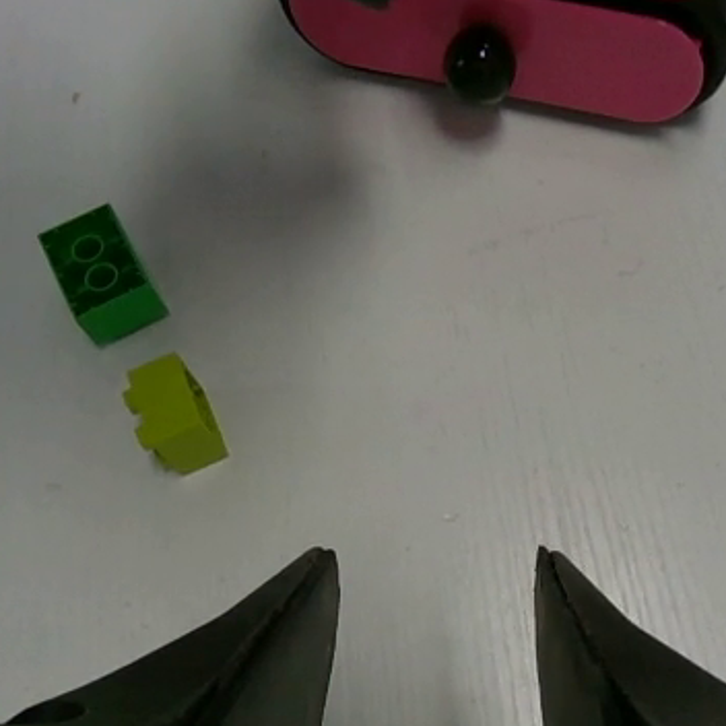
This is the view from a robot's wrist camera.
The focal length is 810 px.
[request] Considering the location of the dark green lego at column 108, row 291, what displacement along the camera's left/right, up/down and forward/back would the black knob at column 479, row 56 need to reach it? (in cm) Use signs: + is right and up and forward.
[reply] [-14.6, -9.8, -1.0]
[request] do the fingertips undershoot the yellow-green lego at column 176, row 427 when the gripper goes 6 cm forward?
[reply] Yep.
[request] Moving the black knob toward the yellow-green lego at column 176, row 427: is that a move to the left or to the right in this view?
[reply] left
